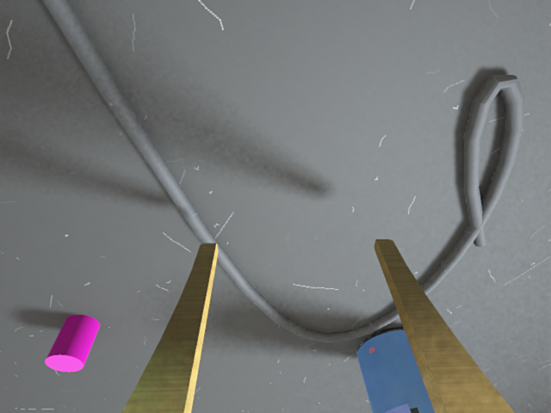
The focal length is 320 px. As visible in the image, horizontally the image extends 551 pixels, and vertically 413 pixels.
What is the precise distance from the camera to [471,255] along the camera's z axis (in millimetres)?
187

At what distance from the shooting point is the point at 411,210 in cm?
16.2

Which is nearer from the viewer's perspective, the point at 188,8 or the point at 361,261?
the point at 188,8

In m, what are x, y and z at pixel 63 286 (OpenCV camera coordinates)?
(-0.120, 0.045, 0.179)

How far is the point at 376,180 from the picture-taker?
0.488 ft

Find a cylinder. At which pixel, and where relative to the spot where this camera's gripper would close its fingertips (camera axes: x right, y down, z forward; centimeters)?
(73,343), offset (-12.5, 6.2, 4.3)

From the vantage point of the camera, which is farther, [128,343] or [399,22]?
[128,343]

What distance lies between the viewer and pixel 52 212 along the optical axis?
0.484ft

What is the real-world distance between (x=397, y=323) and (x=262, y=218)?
0.463 feet

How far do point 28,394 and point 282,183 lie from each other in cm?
28.1

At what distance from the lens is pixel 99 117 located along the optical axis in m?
0.122

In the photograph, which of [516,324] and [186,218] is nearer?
[186,218]

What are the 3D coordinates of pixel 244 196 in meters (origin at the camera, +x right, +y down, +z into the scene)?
(-0.015, -0.005, 0.149)

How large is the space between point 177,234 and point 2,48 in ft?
0.315

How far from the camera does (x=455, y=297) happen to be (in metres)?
0.212

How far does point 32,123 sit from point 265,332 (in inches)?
7.07

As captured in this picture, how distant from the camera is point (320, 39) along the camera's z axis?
11.0cm

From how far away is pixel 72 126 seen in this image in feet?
0.404
